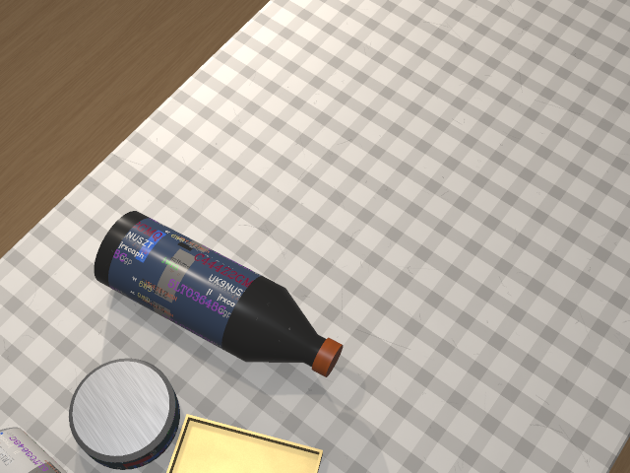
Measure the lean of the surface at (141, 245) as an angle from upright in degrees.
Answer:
~88°.
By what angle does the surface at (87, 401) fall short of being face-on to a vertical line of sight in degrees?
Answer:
~0°.
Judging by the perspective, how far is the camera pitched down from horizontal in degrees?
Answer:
~62°.
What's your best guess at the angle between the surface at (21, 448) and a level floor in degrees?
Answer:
~46°.
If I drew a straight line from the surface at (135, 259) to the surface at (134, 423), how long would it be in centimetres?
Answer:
~13 centimeters.
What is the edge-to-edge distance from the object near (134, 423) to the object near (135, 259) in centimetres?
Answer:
~4 centimeters.
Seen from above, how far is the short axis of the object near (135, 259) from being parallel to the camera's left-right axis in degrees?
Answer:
~61°.
